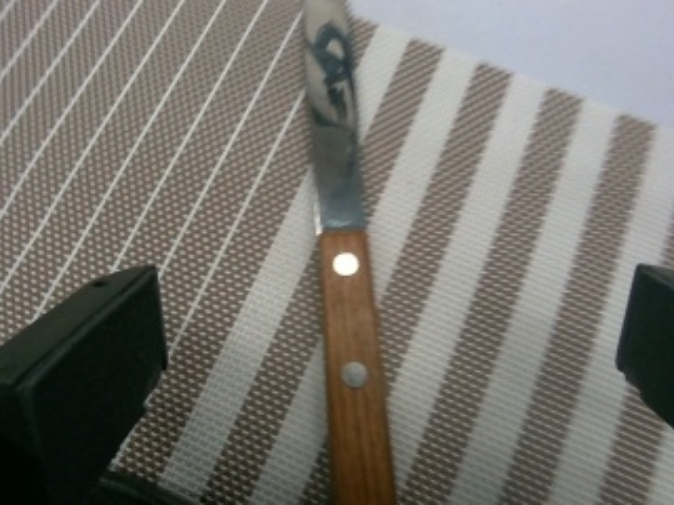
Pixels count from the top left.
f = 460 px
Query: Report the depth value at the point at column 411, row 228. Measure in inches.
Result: Approx. 5 inches
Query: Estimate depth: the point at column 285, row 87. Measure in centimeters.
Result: Approx. 14 centimeters
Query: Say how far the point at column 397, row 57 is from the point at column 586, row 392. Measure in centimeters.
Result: Approx. 11 centimeters
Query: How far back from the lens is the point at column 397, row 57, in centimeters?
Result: Approx. 14 centimeters
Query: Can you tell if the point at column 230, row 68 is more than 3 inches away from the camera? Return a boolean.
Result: True
